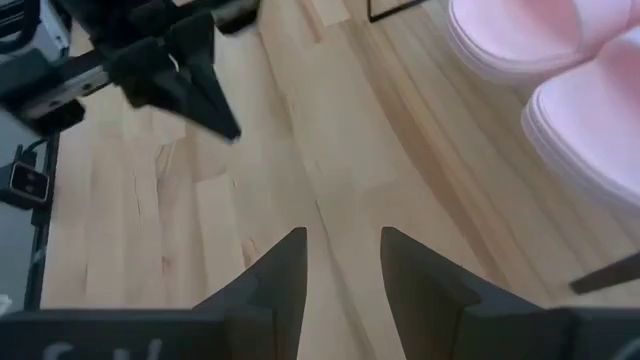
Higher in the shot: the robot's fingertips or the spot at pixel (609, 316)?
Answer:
The robot's fingertips are higher in the shot.
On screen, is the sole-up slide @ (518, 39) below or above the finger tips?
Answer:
The sole-up slide @ (518, 39) appears above the finger tips in the photo.
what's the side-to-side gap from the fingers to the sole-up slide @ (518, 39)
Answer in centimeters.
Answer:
It comes to 11.2 cm right.
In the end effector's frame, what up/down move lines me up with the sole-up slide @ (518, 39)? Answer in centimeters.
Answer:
The gripper should go 6.8 cm up.
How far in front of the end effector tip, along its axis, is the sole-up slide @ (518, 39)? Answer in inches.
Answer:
Something like 4.6 in.
